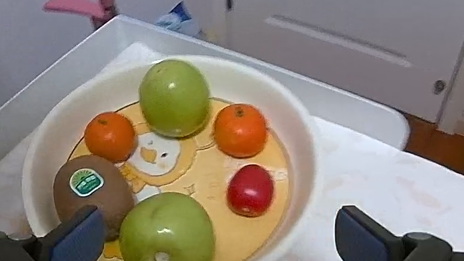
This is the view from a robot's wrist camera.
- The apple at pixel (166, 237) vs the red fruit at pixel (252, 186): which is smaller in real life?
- The red fruit
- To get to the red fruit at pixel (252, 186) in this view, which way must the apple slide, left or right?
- Right
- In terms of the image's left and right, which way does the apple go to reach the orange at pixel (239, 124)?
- Right
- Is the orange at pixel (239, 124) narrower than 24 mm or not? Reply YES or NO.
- NO
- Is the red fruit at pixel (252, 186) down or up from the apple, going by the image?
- Up
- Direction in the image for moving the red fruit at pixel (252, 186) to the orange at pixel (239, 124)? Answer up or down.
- Up
